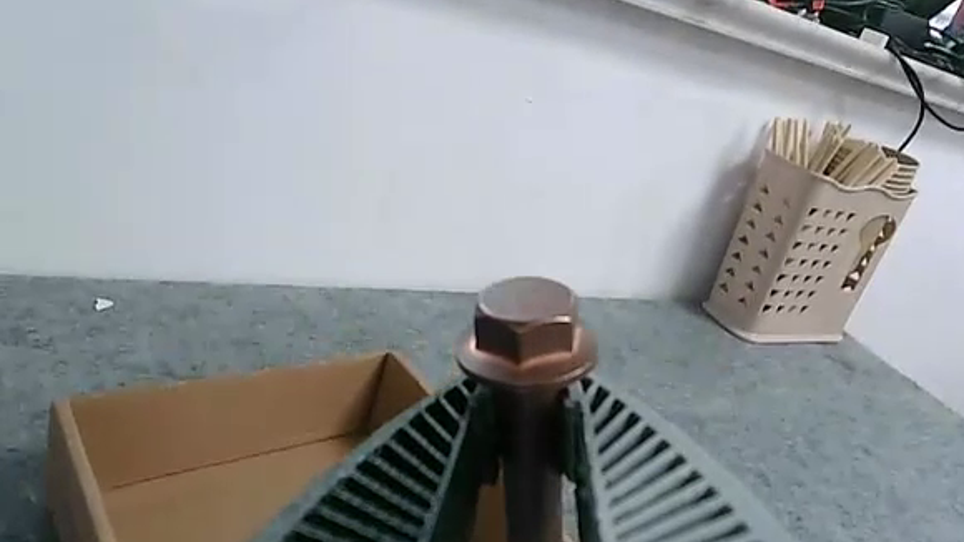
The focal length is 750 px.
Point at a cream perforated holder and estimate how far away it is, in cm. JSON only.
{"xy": [810, 241], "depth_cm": 64.2}
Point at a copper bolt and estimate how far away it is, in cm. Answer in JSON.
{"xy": [529, 346], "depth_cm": 11.4}
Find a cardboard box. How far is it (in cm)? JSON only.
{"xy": [168, 476], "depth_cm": 32.6}
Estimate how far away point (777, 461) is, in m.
0.501
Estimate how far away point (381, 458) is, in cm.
11.0
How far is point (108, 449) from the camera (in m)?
0.298
